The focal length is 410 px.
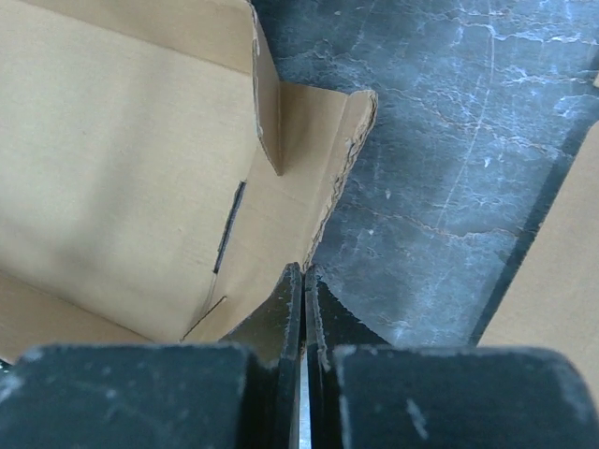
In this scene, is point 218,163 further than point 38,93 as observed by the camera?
No

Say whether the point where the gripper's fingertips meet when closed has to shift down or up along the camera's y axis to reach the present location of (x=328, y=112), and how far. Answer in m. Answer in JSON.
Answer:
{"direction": "up", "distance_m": 0.080}

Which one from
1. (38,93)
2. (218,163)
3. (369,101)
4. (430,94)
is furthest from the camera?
(38,93)

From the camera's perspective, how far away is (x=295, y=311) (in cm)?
9.7

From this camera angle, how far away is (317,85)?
0.780ft

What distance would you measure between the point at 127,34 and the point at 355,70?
14.4cm

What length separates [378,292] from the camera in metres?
0.239

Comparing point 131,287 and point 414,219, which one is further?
point 131,287

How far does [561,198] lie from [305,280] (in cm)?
15.9

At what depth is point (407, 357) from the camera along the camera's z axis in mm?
33

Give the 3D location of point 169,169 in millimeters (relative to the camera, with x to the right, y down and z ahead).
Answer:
(-81, -34, 254)

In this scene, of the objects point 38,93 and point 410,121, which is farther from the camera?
point 38,93

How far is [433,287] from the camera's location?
9.21 inches

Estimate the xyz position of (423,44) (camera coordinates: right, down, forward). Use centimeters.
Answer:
(7.0, -10.2, 22.7)

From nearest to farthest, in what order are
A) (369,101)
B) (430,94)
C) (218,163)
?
(369,101), (430,94), (218,163)

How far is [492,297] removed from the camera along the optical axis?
0.229 meters

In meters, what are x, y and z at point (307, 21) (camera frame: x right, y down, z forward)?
(0.005, -0.119, 0.237)

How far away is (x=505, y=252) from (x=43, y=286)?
0.970 ft

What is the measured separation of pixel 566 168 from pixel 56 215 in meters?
0.314

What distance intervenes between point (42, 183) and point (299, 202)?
176mm

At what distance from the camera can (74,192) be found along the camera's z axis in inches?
10.54

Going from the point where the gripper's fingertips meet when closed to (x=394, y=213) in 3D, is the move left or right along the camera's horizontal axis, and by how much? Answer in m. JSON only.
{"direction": "right", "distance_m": 0.054}

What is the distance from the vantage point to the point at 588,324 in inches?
8.50

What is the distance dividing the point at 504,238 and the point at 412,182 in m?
0.061

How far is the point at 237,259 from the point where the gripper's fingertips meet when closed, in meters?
0.105

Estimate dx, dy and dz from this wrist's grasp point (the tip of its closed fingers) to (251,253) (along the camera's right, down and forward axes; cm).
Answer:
(-3.1, 0.0, 9.5)

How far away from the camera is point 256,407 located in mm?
41
